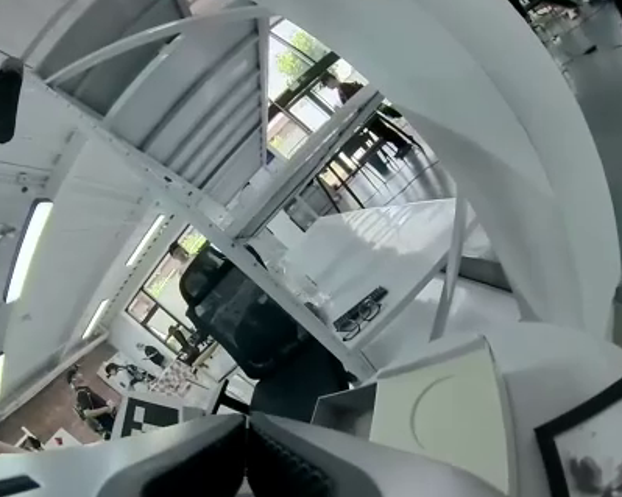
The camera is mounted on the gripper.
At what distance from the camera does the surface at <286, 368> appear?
1.050m

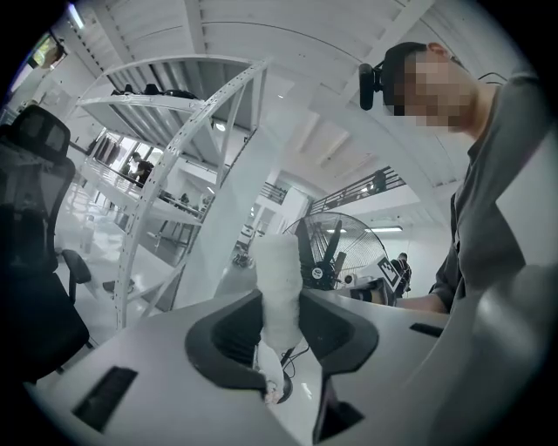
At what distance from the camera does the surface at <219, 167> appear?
0.742m

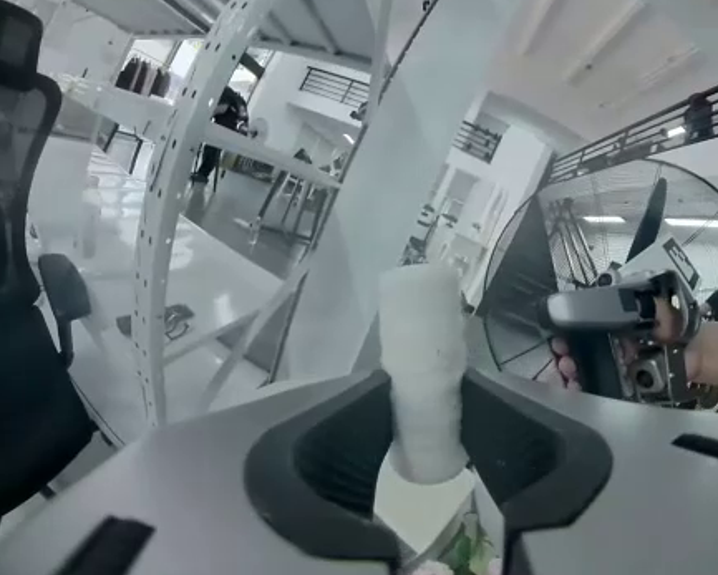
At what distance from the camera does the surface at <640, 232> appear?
0.343m

